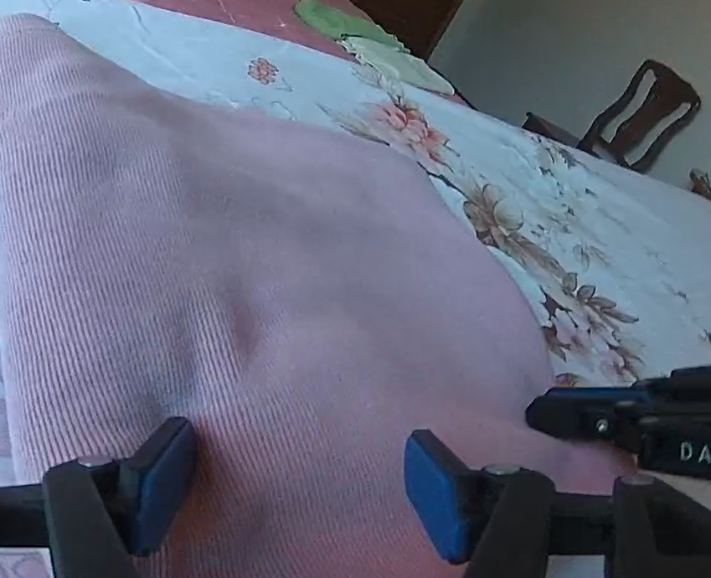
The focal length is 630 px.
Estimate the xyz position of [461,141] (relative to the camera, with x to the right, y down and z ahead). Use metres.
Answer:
(0.089, -0.122, 0.508)

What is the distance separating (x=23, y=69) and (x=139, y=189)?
81 mm

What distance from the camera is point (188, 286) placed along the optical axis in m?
0.166

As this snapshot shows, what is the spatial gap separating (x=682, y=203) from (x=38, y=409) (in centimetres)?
91.3

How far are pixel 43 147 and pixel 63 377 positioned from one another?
7.9 cm

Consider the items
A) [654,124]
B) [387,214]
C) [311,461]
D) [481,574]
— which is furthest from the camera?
[654,124]

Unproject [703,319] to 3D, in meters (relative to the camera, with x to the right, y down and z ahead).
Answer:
(0.333, 0.028, 0.529)

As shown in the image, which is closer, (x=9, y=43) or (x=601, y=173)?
(x=9, y=43)

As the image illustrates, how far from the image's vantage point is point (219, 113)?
280mm

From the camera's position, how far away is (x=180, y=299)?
0.162m

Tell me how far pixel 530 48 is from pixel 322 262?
3274mm

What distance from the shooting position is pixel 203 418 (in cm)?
14.3

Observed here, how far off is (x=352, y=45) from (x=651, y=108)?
1689 mm

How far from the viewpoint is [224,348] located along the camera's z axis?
0.161m

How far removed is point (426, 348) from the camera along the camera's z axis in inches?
8.77

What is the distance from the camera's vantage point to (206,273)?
0.573ft

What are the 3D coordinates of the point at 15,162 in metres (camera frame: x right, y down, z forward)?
(-0.104, -0.039, 0.169)

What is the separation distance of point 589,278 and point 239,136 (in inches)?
11.39

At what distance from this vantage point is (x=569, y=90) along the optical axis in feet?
9.490

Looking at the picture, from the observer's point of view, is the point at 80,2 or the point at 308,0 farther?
the point at 308,0

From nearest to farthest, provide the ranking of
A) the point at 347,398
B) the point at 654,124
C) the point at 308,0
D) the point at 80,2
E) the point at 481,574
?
the point at 481,574
the point at 347,398
the point at 80,2
the point at 308,0
the point at 654,124

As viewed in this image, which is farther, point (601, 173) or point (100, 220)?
point (601, 173)

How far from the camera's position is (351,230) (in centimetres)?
25.6
